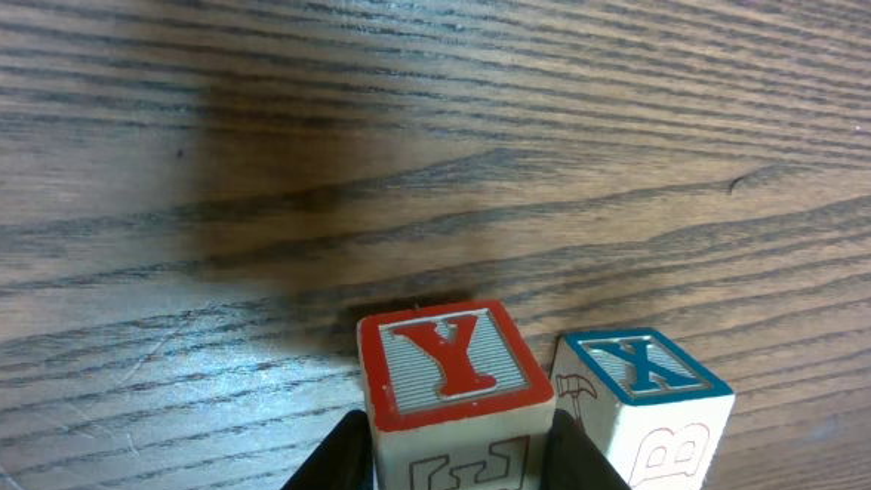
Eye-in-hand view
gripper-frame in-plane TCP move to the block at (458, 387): right 0.3cm, up 1.7cm
